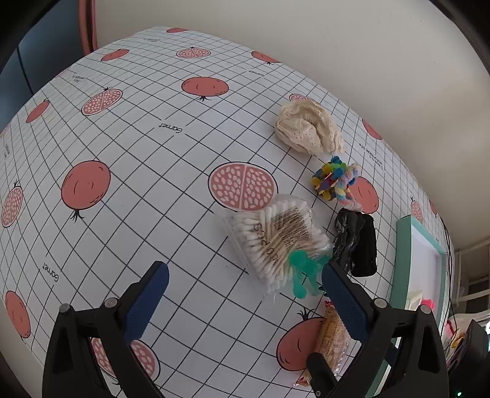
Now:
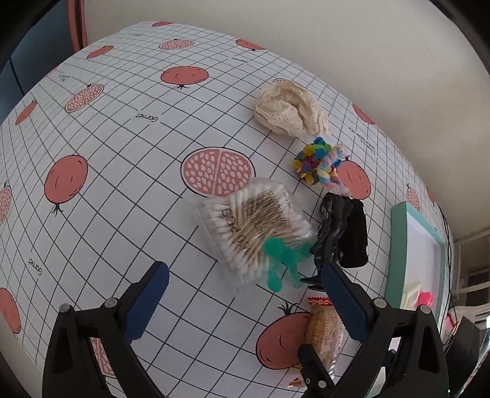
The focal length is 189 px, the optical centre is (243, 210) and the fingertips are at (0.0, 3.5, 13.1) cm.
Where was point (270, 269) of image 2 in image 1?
[293, 279]
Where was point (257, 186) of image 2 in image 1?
[283, 203]
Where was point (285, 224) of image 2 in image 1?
[308, 238]
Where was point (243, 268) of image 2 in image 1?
[271, 278]
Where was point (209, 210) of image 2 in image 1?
[240, 224]
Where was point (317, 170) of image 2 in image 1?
[335, 187]
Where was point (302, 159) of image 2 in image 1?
[321, 177]
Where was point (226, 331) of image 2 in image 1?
[251, 336]
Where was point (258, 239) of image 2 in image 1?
[285, 251]
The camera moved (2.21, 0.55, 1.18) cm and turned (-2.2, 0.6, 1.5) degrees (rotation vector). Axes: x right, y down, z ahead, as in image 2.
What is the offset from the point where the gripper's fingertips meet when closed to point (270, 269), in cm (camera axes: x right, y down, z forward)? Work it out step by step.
Match in image 1: (293, 279)
Lens distortion: too large to triangulate
Estimated depth ≈ 13.7 cm
Right of the camera ≈ 2.0 cm
Down from the camera ≈ 4.5 cm
From the fingertips = (right, down, depth) - fingertips = (2.0, 4.5, 13.7) - (0.0, 3.5, 13.1) = (2.0, 1.0, 0.6) cm
Between the fingers? maybe
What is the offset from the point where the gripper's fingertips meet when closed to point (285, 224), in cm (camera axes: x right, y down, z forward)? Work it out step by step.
Match in image 1: (308, 238)
Lens distortion: too large to triangulate
Estimated depth ≈ 14.5 cm
Right of the camera = (x - centre x) · depth / focal length = (285 - 243) · 14.5 / 189 = 3.2 cm
Down from the camera = (y - centre y) · depth / focal length = (224 - 210) · 14.5 / 189 = 1.1 cm
From the fingertips = (right, down, depth) - fingertips = (3.2, 1.1, 14.5) - (0.0, 3.5, 13.1) = (3.2, -2.4, 1.4) cm
Between the fingers? no
